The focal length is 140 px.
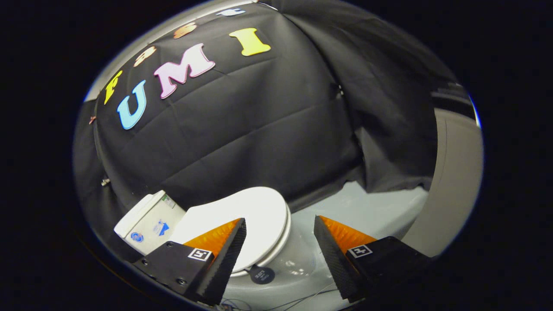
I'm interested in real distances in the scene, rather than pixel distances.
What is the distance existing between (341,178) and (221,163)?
757 millimetres

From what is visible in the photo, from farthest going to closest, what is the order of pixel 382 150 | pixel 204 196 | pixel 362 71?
pixel 204 196 > pixel 382 150 > pixel 362 71

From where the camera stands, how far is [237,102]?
0.619 metres

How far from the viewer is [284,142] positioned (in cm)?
73.6

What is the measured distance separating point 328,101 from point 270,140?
0.422m

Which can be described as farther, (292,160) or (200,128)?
(292,160)

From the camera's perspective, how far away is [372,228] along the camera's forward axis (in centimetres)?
49.6

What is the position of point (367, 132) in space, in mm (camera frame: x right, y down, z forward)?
(508, -192, 708)

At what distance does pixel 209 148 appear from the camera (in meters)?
0.659

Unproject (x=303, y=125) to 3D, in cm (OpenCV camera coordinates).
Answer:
(12.0, -21.6, 72.8)

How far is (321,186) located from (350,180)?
212 millimetres

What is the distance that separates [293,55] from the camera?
22.58 inches

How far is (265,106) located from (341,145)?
0.519 metres

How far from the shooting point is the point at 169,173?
637 millimetres

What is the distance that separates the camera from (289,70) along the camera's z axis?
0.608 meters

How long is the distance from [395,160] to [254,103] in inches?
32.94

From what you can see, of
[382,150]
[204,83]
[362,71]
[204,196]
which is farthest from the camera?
[204,196]

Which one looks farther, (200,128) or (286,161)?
(286,161)

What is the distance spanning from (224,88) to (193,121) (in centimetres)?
24.7

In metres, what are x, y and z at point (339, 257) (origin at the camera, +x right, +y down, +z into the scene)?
(0.039, 0.073, 0.067)

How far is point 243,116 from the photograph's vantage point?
64.9 cm

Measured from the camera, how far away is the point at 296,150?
0.765 metres
